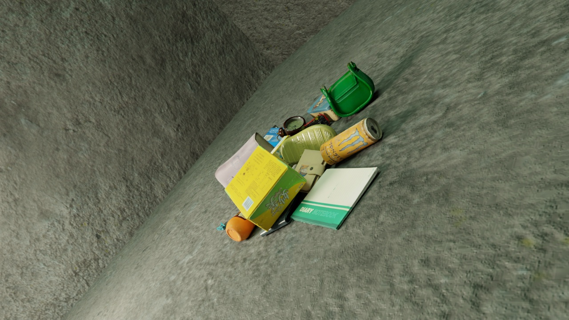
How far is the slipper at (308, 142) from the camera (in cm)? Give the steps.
Edge pixels: (280, 157), (331, 127)
Physical size across the line of sight ≈ 16.0 cm
Size in the image = √((331 - 280)² + (157 - 127)²) = 59 px
Focal length ≈ 410 px
Depth = focal length × physical size / size in the image = 410 × 16.0 / 59 = 111.2 cm
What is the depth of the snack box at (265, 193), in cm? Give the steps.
Edge pixels: (283, 162), (242, 215)
Physical size across the line of sight ≈ 16.9 cm
Size in the image = √((283 - 242)² + (215 - 162)²) = 67 px
Depth = focal length × physical size / size in the image = 410 × 16.9 / 67 = 103.4 cm
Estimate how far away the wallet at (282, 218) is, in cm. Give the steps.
Edge pixels: (302, 193), (262, 236)
Physical size across the line of sight ≈ 14.5 cm
Size in the image = √((302 - 262)² + (236 - 193)²) = 59 px
Depth = focal length × physical size / size in the image = 410 × 14.5 / 59 = 100.8 cm
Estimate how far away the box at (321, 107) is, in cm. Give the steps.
Edge pixels: (315, 100), (338, 119)
Physical size across the line of sight ≈ 9.5 cm
Size in the image = √((338 - 315)² + (119 - 100)²) = 30 px
Depth = focal length × physical size / size in the image = 410 × 9.5 / 30 = 129.8 cm
